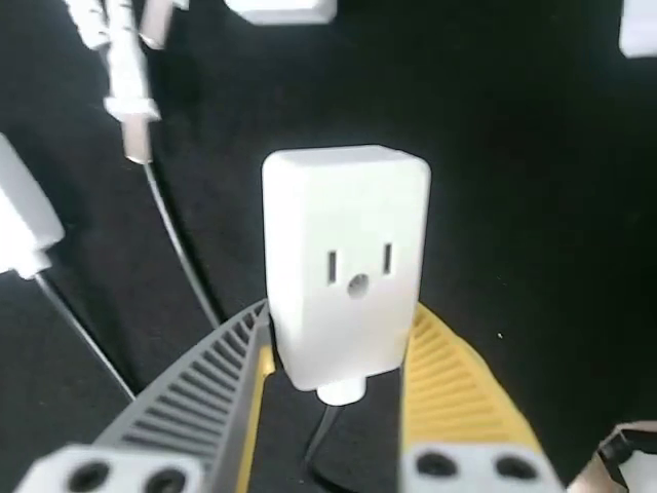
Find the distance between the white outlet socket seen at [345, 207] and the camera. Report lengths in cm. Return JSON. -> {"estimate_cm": 10.0}
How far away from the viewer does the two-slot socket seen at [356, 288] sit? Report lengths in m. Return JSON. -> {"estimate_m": 0.109}
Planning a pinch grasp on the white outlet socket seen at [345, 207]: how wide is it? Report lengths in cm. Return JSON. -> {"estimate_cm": 3.7}
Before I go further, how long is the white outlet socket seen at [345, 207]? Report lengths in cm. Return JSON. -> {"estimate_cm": 6.6}
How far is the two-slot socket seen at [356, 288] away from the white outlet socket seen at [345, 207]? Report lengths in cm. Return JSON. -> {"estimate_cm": 2.1}
